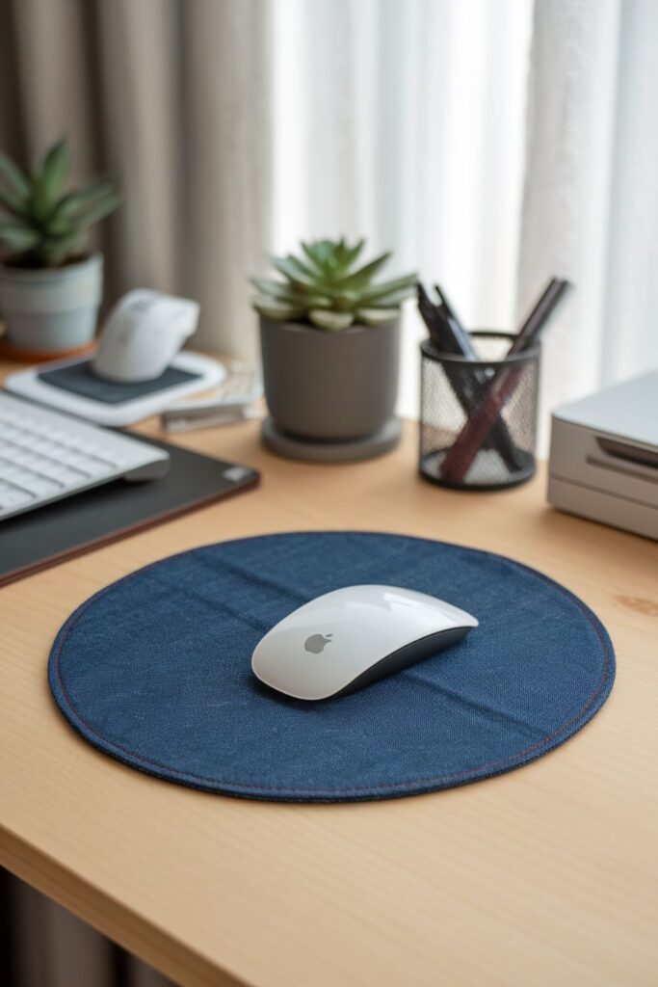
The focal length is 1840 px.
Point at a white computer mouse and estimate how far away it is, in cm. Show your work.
Location: (355, 639)
Endpoints: (251, 666), (464, 611)
Size in the image = √((464 − 251)² + (666 − 611)²) = 220 px
Actual size ≈ 11.1 cm
Distance from the camera = focal length × actual size ÷ size in the image = 1840 × 11.1 ÷ 220 = 92.8 cm
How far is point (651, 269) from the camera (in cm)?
120.2
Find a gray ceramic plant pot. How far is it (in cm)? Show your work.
Location: (329, 378)
Endpoints: (262, 373), (397, 384)
Size in the image = √((397 − 262)² + (384 − 373)²) = 135 px
Actual size ≈ 8.7 cm
Distance from the camera = focal length × actual size ÷ size in the image = 1840 × 8.7 ÷ 135 = 118.6 cm
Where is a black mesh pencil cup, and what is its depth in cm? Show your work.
Location: (479, 414)
Endpoints: (473, 490), (486, 332)
Size in the image = √((486 − 473)² + (490 − 332)²) = 159 px
Actual size ≈ 10.0 cm
Distance from the camera = focal length × actual size ÷ size in the image = 1840 × 10.0 ÷ 159 = 115.7 cm
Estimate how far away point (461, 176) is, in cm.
130.0
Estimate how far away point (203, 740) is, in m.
0.89
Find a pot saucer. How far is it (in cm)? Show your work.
Location: (330, 447)
Endpoints: (263, 444), (399, 441)
Size in the image = √((399 − 263)² + (444 − 441)²) = 136 px
Actual size ≈ 8.9 cm
Distance from the camera = focal length × actual size ÷ size in the image = 1840 × 8.9 ÷ 136 = 120.4 cm
